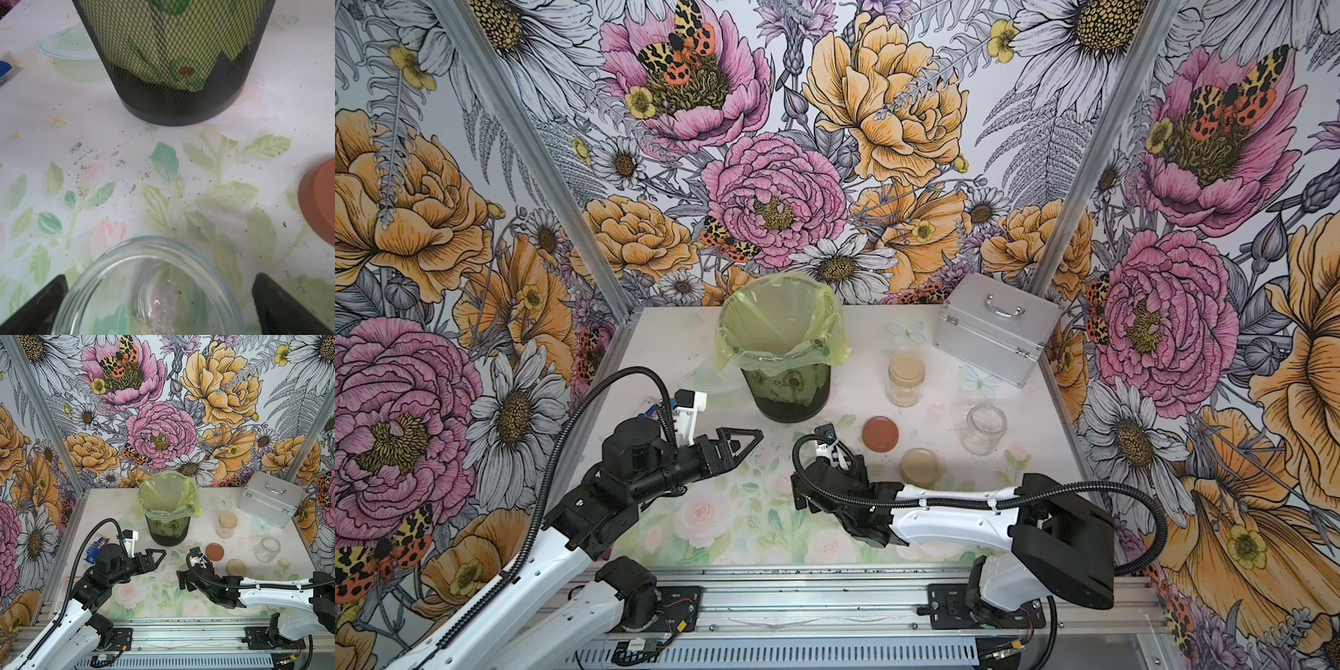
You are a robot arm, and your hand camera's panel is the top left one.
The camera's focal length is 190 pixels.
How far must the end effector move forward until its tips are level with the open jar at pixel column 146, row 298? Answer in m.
0.037 m
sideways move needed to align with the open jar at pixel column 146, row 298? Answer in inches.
left by 0.5 in
